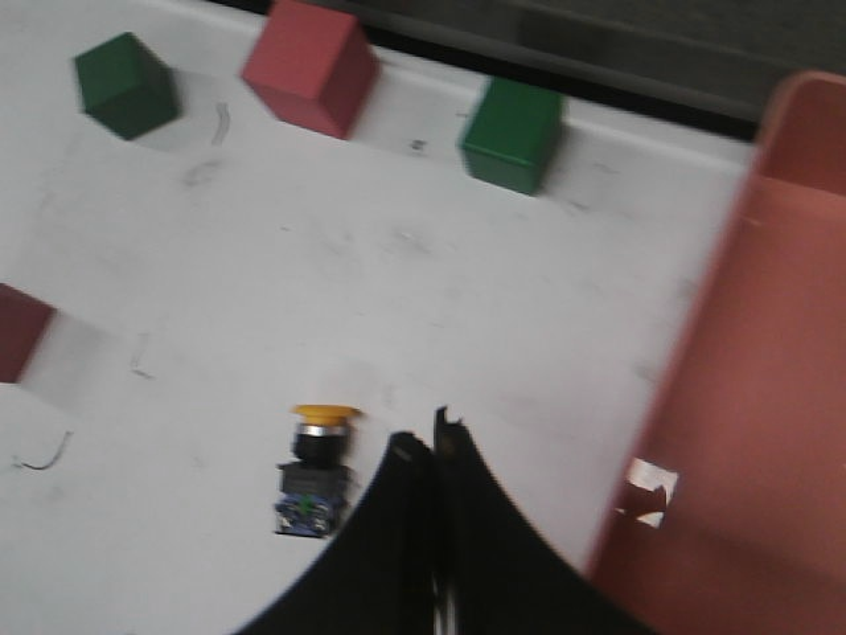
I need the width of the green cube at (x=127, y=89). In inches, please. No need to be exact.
It measures about 3 inches.
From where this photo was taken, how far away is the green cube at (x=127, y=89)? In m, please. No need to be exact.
Estimated at 0.45 metres.
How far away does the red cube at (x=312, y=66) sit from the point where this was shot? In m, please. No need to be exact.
Roughly 0.41 metres from the viewpoint.
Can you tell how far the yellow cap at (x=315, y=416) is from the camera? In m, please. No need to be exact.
It's roughly 0.40 metres from the lens.
